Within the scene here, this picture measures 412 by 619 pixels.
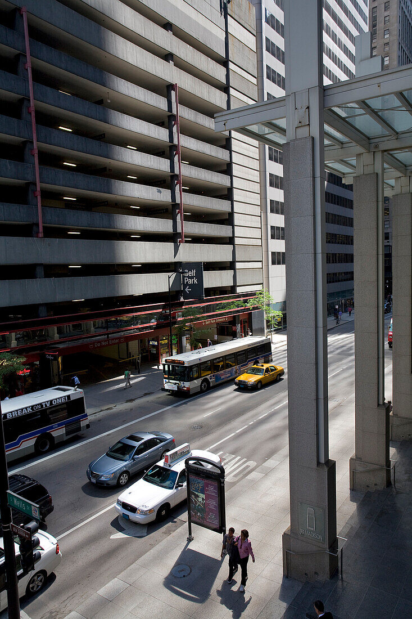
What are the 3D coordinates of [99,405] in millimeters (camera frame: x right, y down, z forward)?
(-6658, 5975, 26297)

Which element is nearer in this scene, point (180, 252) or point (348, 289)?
point (180, 252)

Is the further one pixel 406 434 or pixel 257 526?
pixel 406 434

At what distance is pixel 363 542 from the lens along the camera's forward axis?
10.8m

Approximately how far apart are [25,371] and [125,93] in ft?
72.4

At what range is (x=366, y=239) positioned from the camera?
13094mm

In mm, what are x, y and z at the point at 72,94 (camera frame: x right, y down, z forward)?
(-10323, -16617, 32688)

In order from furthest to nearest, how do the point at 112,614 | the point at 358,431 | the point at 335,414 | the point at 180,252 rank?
the point at 180,252, the point at 335,414, the point at 358,431, the point at 112,614

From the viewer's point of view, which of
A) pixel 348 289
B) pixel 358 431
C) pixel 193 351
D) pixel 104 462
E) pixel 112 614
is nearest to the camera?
pixel 112 614

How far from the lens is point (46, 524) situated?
42.9 feet

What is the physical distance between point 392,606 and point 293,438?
3.74 metres

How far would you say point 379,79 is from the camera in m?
8.91

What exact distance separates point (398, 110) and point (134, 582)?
13.1 meters

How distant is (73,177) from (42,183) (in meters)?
2.53

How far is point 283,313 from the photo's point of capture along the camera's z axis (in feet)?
200

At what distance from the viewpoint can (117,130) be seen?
32.8 meters

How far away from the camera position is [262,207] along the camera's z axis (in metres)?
51.8

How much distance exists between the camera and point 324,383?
9.46 meters

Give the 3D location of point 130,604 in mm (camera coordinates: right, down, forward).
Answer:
(-1709, 6627, 9500)

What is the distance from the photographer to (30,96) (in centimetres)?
2600

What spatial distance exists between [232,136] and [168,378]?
30.6m

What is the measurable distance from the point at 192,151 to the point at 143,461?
31.6 m

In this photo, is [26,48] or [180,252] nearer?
[26,48]
